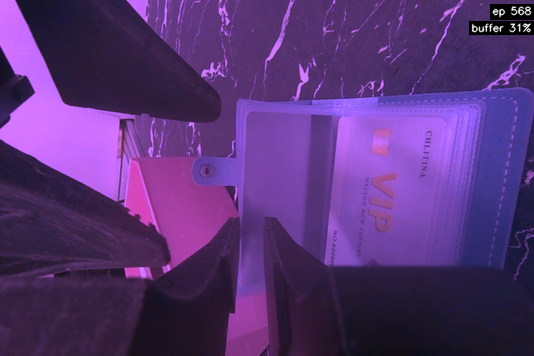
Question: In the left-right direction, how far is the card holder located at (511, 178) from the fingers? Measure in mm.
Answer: right by 94

